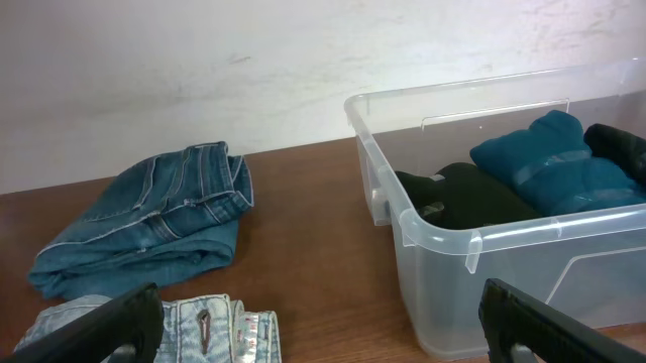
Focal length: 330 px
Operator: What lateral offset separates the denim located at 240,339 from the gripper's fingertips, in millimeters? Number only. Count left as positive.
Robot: +64
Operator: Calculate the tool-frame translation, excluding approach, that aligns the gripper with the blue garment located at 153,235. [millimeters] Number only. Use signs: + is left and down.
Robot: +181, +132
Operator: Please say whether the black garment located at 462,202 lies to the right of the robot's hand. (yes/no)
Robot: yes
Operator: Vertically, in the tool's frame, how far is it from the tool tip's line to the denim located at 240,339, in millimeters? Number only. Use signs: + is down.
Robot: +151
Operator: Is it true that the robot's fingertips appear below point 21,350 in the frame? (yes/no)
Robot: no
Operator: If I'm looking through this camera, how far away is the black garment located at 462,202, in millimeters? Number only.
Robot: 319
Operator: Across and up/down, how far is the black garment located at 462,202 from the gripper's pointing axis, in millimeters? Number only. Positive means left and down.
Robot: -136, +86
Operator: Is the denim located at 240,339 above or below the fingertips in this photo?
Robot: below
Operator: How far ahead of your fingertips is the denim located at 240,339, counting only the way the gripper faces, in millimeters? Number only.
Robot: 104
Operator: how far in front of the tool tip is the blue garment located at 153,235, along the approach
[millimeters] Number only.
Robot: 217
